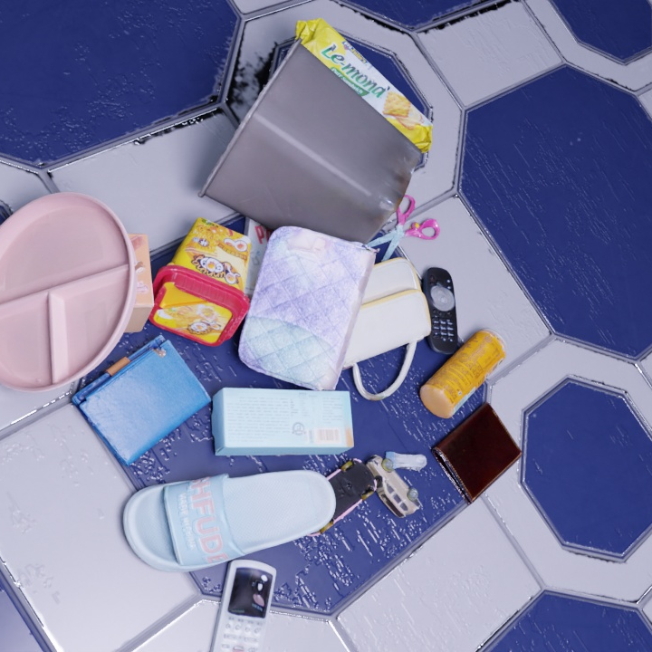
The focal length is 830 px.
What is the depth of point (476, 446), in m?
1.162
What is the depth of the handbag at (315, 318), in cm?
105.2
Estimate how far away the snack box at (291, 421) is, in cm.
104.8
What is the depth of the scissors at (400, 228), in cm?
124.6
